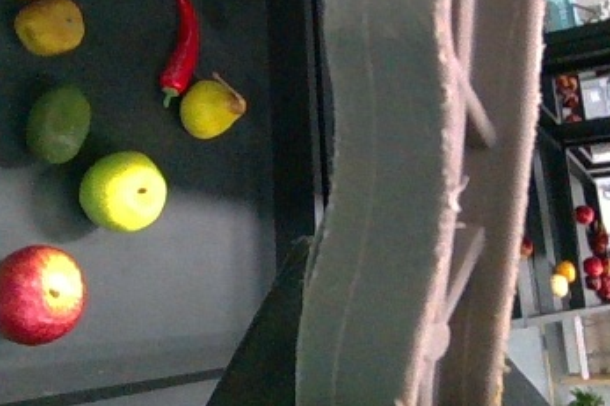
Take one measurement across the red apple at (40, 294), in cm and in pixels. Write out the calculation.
Physical size ≈ 7.8 cm
Endpoints: (40, 245), (40, 343)
Size in pixels = 343 - 245 = 98 px
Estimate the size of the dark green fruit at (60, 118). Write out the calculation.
Physical size ≈ 7.1 cm
Endpoints: (41, 159), (76, 88)
Size in pixels = sqrt((76 - 41)^2 + (159 - 88)^2) = 79 px
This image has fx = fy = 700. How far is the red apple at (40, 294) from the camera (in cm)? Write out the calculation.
Depth = focal length * physical size / size in pixels = 700 * 7.8 / 98 = 55.7 cm
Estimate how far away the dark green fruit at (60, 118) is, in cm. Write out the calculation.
Depth = focal length * physical size / size in pixels = 700 * 7.1 / 79 = 62.9 cm
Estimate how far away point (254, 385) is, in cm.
7.1
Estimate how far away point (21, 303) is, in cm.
55.0
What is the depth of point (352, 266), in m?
0.07
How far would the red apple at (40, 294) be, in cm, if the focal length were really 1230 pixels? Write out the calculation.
Depth = focal length * physical size / size in pixels = 1230 * 7.8 / 98 = 97.9 cm
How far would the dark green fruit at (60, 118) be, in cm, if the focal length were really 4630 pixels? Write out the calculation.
Depth = focal length * physical size / size in pixels = 4630 * 7.1 / 79 = 416.1 cm
